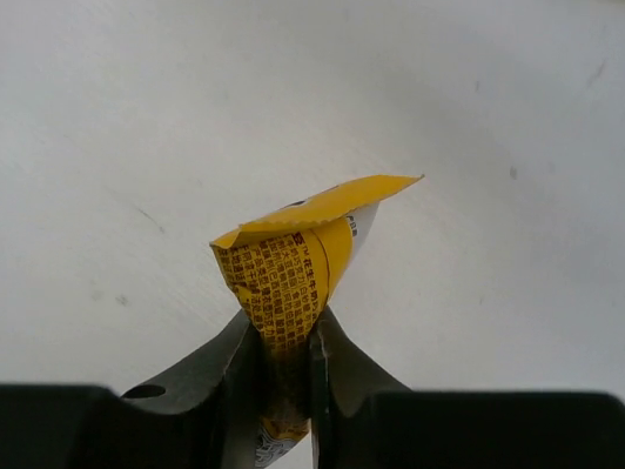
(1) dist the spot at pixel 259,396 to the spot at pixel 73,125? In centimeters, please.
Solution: 22.1 cm.
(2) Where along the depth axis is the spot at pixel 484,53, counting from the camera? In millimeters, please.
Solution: 257 mm.
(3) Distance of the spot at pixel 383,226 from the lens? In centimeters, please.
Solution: 26.2 cm.
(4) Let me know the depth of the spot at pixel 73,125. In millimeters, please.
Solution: 262 mm.
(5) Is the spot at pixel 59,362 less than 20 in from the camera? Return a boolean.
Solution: True
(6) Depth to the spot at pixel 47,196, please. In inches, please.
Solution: 10.4 in.
